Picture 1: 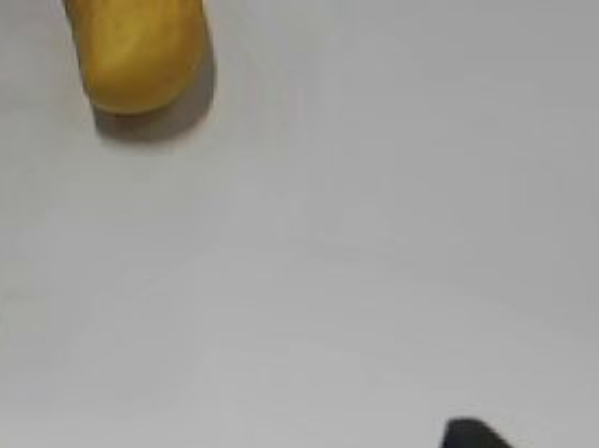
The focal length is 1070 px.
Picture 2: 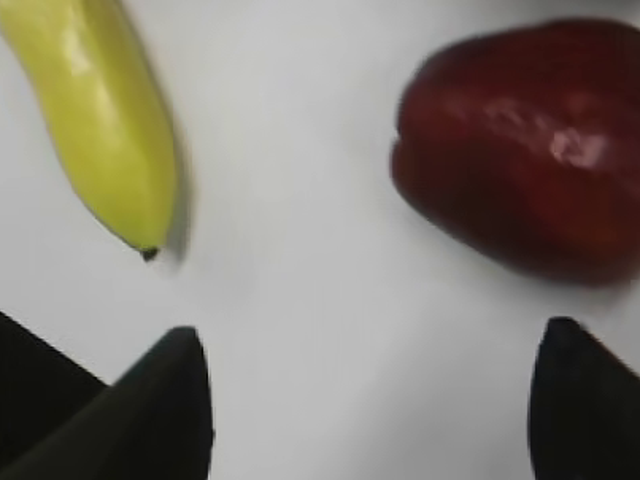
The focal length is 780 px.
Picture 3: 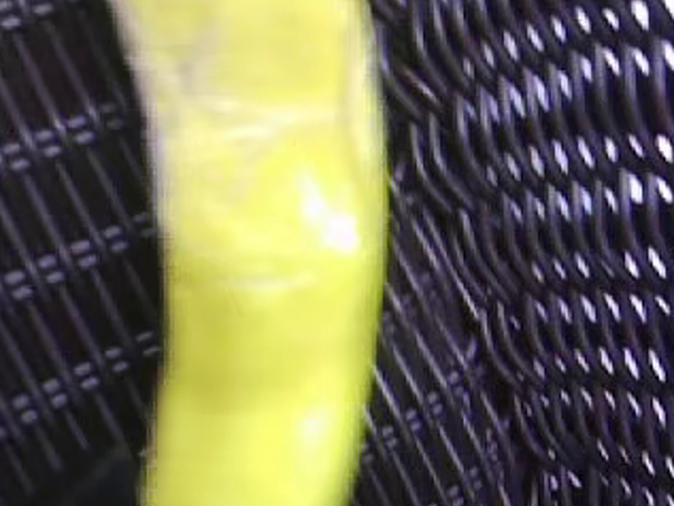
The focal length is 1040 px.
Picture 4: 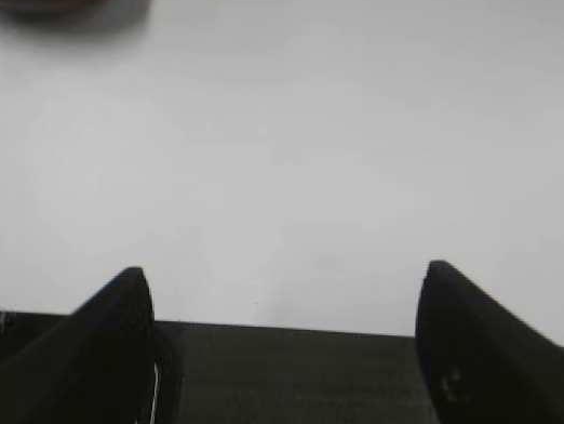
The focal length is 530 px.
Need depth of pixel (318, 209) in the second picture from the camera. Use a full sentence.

Pixel (318, 209) in the second picture has a depth from the camera of 27.2 cm.

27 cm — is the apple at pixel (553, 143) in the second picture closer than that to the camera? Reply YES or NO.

YES.

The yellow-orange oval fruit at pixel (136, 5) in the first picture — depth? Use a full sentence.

Seen from the camera, the yellow-orange oval fruit at pixel (136, 5) in the first picture lies at a depth of 45.6 cm.

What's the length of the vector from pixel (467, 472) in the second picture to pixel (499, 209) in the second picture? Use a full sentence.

Measured point to point, pixel (467, 472) in the second picture and pixel (499, 209) in the second picture are 11.2 cm apart.

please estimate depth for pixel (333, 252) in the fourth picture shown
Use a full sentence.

Pixel (333, 252) in the fourth picture shown is at a depth of 30.3 cm.

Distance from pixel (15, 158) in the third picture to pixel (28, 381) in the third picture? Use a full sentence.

The direct distance between pixel (28, 381) in the third picture and pixel (15, 158) in the third picture works out to 4.0 cm.

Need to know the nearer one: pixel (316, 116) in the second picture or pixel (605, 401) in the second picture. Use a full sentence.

Looking at pixel (316, 116) in the second picture and pixel (605, 401) in the second picture, what sits nearer the lens is pixel (605, 401) in the second picture.

